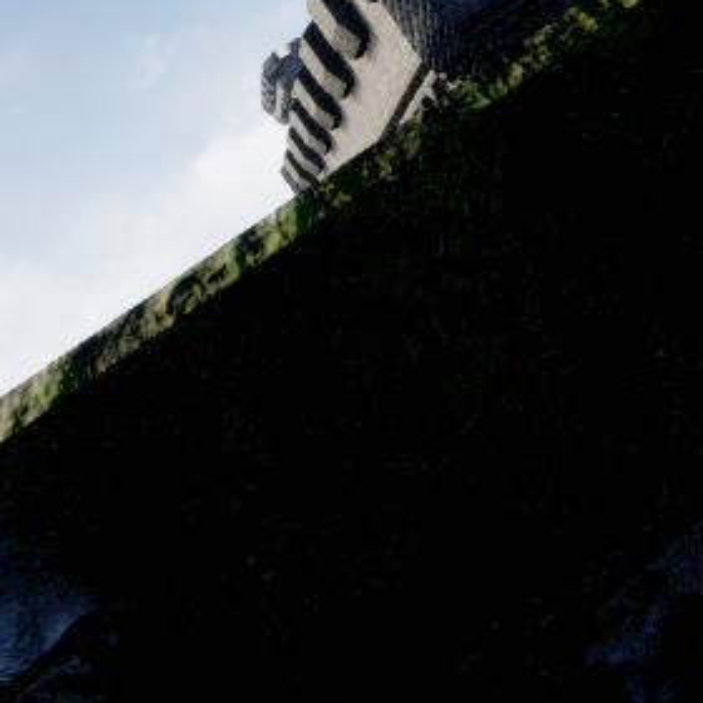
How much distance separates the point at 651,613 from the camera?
1.06m

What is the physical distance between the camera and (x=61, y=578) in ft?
3.20

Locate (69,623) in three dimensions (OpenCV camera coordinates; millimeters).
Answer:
(-329, 322, 973)

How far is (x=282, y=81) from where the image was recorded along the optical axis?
240 feet

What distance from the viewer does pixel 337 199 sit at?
1039 mm

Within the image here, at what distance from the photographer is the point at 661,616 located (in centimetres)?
106

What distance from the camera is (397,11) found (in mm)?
17036

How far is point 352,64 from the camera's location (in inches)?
859

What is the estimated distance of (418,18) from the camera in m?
16.9

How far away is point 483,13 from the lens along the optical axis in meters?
17.0
